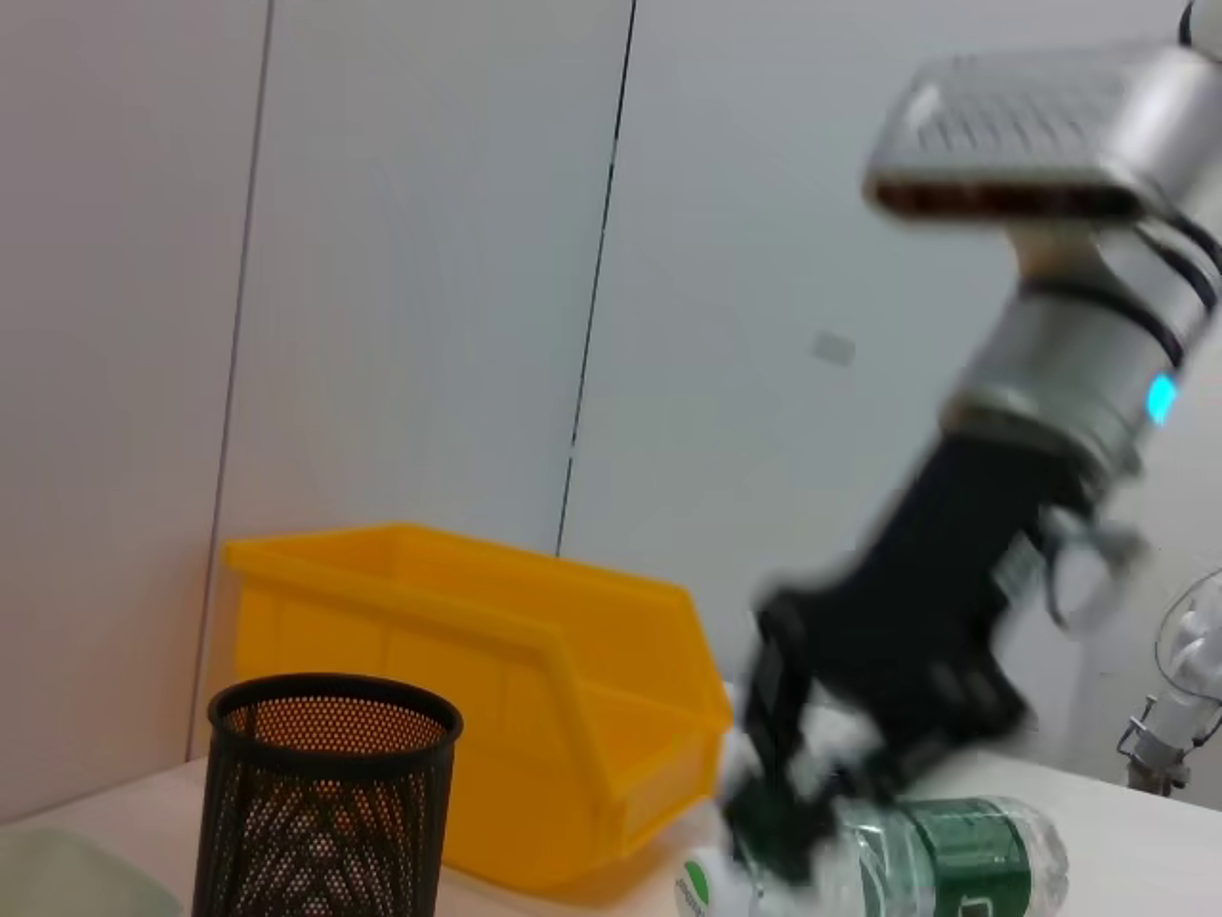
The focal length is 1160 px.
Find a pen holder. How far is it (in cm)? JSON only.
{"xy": [329, 791], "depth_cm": 34.8}
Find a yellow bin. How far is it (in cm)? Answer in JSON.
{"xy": [480, 669], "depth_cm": 48.7}
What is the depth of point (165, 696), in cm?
57.0
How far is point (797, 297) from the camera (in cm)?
88.1
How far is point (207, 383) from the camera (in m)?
0.559
